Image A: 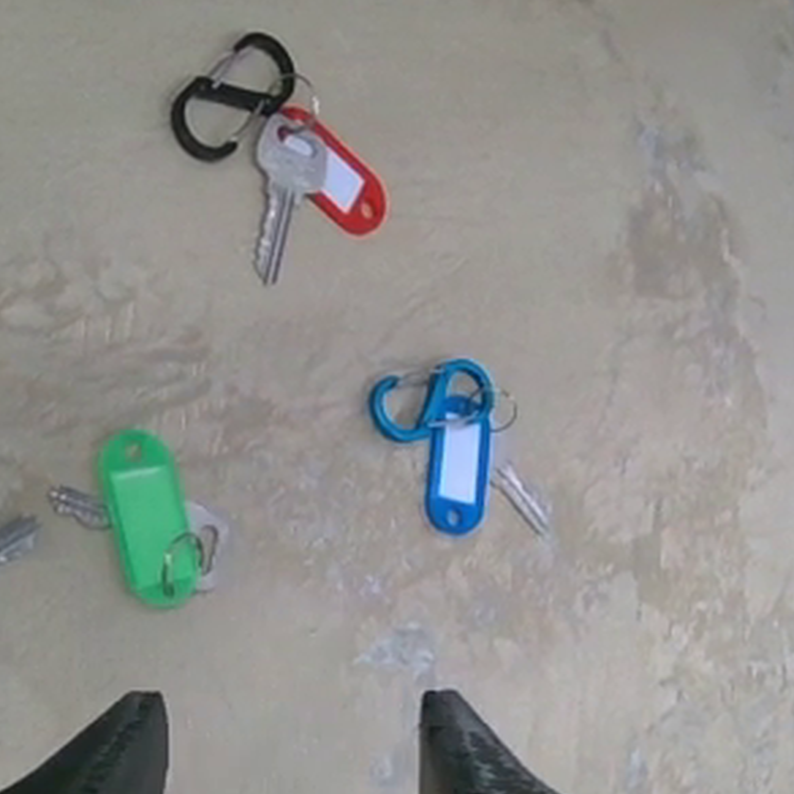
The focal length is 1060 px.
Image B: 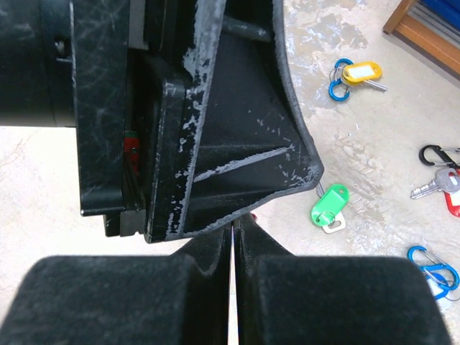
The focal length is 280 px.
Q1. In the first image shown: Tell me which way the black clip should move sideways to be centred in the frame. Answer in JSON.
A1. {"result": "right"}

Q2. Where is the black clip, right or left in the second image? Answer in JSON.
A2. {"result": "right"}

